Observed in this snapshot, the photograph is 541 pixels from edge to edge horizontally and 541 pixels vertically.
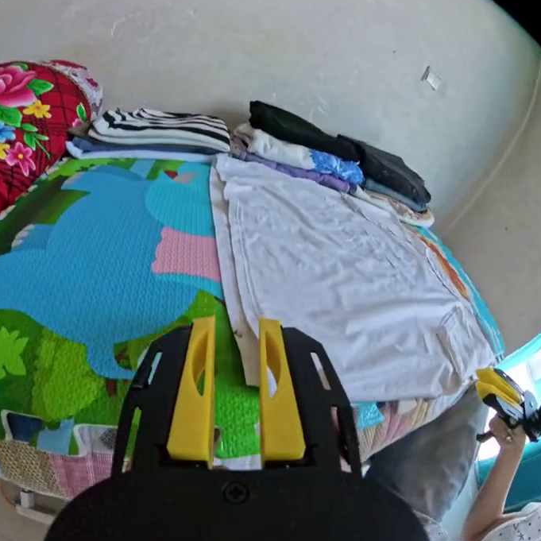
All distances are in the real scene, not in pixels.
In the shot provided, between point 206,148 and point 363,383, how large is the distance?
604 mm

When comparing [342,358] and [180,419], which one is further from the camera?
[342,358]

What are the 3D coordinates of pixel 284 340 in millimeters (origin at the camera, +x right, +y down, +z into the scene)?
(7, 32, 100)

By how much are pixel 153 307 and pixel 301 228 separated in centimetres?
32.5

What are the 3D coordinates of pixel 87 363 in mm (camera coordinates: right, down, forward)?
(-169, 79, 150)

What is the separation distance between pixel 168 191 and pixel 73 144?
339mm

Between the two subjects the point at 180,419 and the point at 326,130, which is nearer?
the point at 180,419

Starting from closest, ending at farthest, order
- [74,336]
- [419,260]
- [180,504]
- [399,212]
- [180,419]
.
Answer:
[180,504]
[180,419]
[74,336]
[419,260]
[399,212]

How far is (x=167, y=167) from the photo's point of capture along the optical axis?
19.24 inches

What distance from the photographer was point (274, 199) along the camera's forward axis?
507 millimetres

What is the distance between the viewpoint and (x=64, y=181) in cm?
32.6

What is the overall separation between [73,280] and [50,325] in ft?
0.209

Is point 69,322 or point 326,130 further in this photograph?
point 326,130

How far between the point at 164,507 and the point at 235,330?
0.213 metres

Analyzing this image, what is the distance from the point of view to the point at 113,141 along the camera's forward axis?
430 millimetres

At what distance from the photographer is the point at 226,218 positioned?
1.269 ft

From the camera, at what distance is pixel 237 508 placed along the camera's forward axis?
32 mm

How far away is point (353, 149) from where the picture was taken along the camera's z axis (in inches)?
28.68

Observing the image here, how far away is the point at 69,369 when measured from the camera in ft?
0.449

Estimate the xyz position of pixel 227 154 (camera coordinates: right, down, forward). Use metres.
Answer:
(-0.106, -0.317, 0.570)

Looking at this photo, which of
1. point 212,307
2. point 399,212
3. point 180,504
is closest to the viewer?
point 180,504

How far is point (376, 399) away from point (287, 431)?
26.2 cm

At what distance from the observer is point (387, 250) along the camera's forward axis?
1.814 ft
